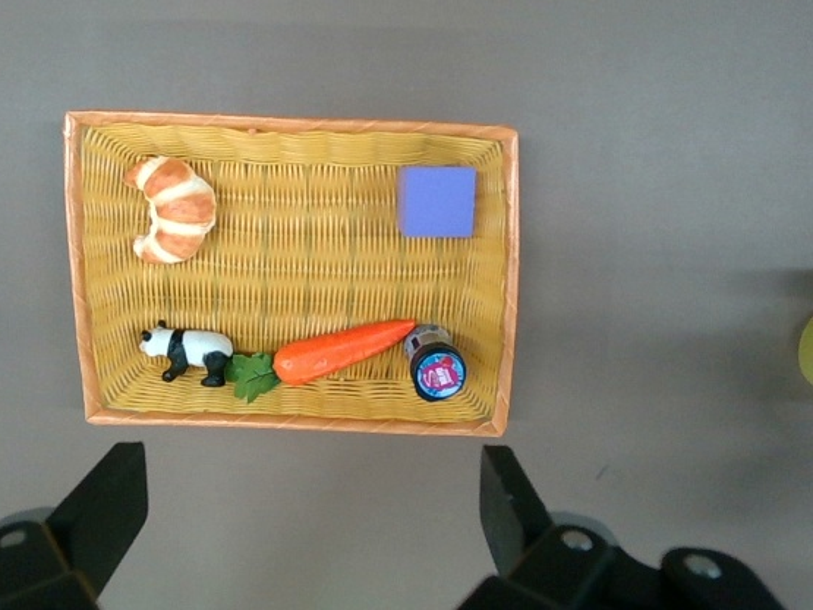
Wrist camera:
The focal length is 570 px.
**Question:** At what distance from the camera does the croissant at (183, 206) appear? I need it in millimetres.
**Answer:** 506

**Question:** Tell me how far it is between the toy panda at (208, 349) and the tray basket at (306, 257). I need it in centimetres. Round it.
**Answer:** 13

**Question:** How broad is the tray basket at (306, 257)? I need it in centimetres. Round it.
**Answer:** 28

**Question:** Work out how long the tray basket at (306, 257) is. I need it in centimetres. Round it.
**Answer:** 40

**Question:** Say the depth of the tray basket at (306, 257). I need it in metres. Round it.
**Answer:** 0.57

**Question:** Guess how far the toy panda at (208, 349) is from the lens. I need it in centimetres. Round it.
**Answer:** 55

